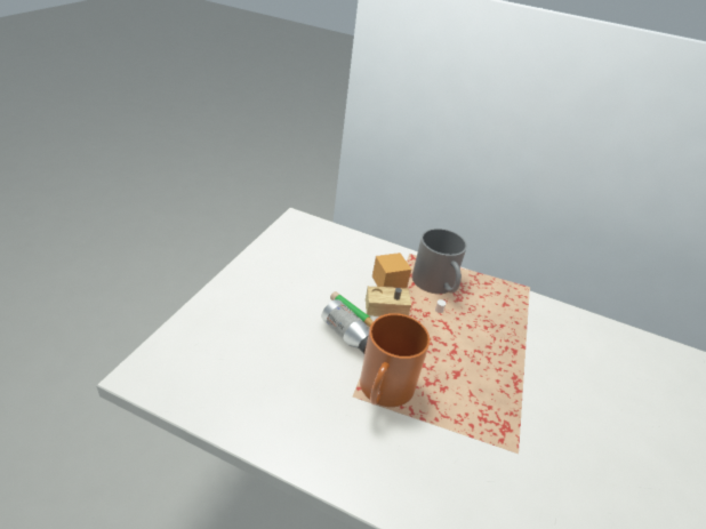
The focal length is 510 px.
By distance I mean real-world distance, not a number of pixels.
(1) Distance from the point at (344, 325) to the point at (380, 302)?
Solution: 0.098 meters
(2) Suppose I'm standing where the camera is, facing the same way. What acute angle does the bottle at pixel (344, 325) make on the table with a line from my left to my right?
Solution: 50°
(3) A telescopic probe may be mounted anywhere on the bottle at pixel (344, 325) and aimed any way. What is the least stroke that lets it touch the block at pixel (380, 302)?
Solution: 0.039 meters
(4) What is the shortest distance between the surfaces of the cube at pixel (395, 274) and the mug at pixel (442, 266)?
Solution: 0.024 meters
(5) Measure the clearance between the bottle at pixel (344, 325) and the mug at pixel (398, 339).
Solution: 0.016 meters
